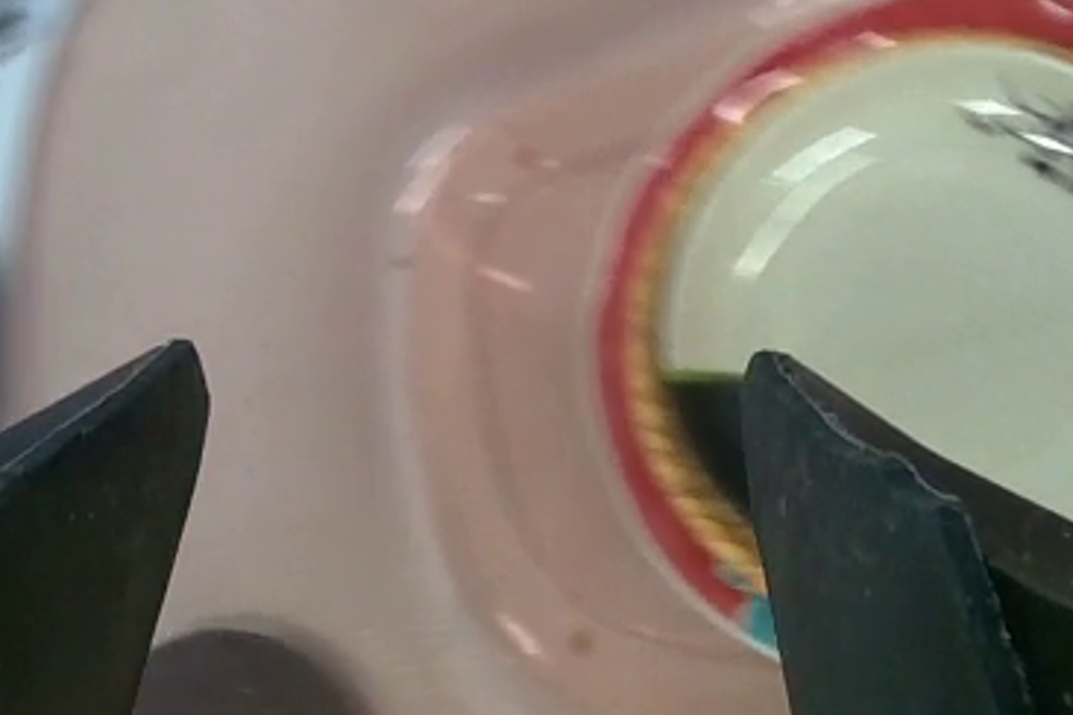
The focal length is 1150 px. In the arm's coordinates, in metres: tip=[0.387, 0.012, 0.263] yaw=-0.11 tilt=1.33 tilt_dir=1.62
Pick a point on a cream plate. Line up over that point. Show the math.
Cream plate: pixel (945, 259)
Spot straight below the gripper: (930, 568)
Gap right in the picture ≈ 0.022 m
Gap up in the picture ≈ 0.082 m
Picture right, in the arm's axes = (cos(yaw), sin(yaw)) = (cos(-0.11), sin(-0.11)) = (0.994, -0.110)
Picture up, in the arm's axes = (-sin(yaw), cos(yaw)) = (0.110, 0.994)
Move = gap right · picture right + gap up · picture up = 0.022 · (0.994, -0.110) + 0.082 · (0.110, 0.994) = (0.031, 0.079) m
New position = tip + move = (0.387, 0.012) + (0.031, 0.079) = (0.418, 0.091) m
Distance to move = √(0.031² + 0.079²) = 0.085 m
Already lined up (within 0.02 m)? 0.085 ≥ 0.02, so no
